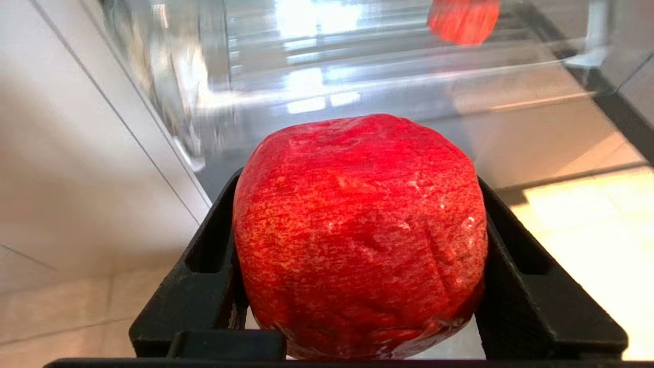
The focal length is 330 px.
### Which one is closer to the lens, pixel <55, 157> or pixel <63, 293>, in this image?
pixel <55, 157>

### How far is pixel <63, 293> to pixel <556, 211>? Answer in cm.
around 173.9 cm

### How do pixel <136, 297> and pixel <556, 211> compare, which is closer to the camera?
pixel <136, 297>

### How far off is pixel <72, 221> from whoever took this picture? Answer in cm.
around 76.9 cm

